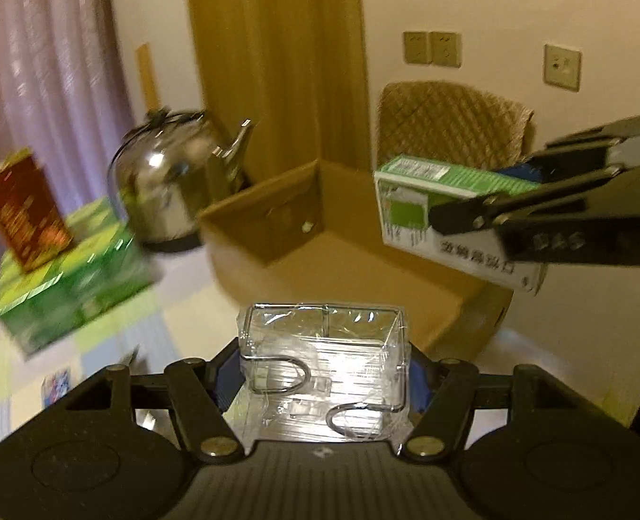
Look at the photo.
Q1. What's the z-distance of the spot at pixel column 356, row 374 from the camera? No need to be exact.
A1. Approximately 5 inches.

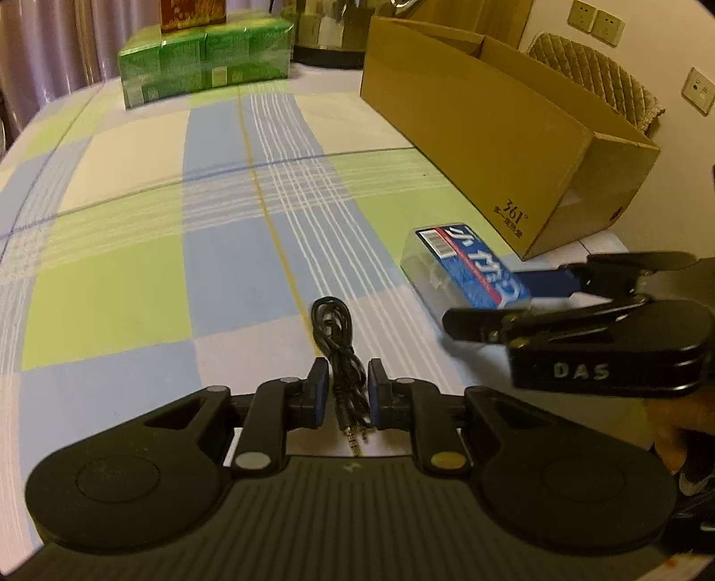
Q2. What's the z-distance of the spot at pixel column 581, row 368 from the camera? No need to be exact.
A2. Approximately 4 inches.

